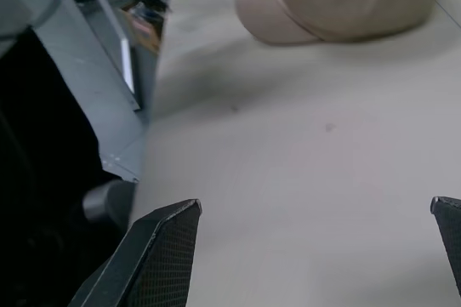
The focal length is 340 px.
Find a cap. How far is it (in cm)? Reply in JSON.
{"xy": [338, 11], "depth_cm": 38.6}
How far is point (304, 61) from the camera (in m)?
0.41
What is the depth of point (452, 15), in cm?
42.6
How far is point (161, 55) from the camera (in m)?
0.48
